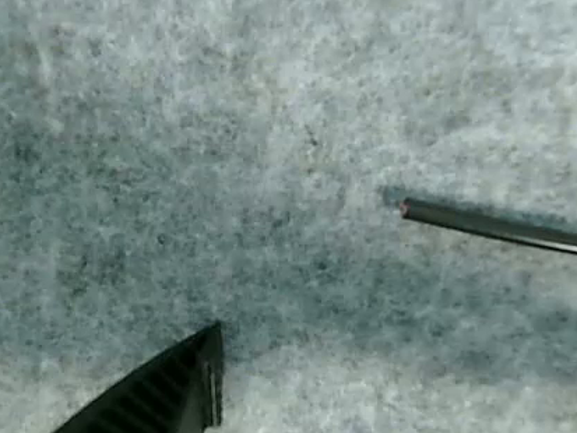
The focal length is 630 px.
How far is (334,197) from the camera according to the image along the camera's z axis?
11.0 cm

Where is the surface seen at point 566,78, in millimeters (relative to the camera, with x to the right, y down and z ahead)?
(45, -22, 106)

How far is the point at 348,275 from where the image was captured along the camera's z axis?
0.369ft

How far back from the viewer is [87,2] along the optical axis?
10.3cm

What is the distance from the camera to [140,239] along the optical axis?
0.111 meters

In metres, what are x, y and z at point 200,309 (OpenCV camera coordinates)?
(-0.016, 0.017, 0.114)

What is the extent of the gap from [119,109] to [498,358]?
80mm

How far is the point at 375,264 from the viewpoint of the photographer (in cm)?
11.2

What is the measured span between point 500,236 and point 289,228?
0.117ft

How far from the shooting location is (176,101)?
10.6 centimetres

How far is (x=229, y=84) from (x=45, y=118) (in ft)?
0.105

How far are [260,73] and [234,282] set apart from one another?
0.036 meters

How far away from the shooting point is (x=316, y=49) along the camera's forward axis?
105 millimetres

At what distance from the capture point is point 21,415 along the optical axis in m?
0.118
